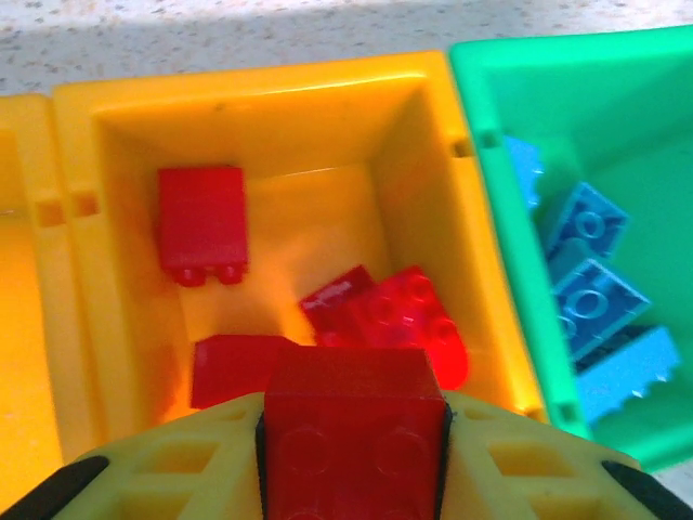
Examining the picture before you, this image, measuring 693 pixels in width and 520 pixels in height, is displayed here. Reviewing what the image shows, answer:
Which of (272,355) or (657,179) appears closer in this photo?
(272,355)

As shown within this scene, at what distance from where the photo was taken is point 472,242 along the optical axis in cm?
13.3

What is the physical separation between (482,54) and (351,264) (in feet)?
0.337

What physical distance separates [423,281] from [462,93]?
0.063m

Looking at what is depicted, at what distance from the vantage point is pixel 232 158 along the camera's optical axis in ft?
0.544

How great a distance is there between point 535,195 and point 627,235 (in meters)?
0.063

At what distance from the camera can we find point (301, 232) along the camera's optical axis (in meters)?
0.199

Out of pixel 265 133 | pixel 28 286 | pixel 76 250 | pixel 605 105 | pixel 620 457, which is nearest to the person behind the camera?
pixel 620 457

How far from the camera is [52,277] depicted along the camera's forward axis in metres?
0.109

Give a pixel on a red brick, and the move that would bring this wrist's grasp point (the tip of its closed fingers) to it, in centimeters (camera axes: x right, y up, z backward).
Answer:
(351, 418), offset (0.0, 0.7, 2.1)

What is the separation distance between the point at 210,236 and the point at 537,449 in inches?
5.07

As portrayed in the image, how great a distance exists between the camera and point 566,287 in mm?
170

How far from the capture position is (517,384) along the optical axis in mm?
129

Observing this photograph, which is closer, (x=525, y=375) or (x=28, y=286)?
(x=525, y=375)

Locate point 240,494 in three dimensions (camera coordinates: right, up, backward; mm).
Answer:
(-16, -35, -63)

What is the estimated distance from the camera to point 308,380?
76 millimetres

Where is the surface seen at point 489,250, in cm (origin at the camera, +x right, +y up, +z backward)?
(4.5, 0.3, -13.3)

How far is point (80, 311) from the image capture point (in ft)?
0.356
